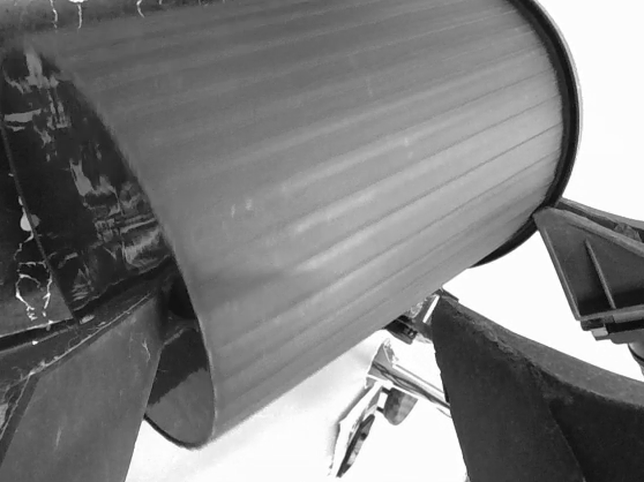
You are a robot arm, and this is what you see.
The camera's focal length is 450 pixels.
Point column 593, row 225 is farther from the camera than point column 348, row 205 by 14.1cm.
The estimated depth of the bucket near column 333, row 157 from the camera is 15.4cm.
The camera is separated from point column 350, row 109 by 16.2cm.
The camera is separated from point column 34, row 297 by 27.6cm.
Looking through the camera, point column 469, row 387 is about 11.6cm away.
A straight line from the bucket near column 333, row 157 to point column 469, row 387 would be 8.3cm long.
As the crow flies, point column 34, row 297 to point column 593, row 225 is 36.2cm.
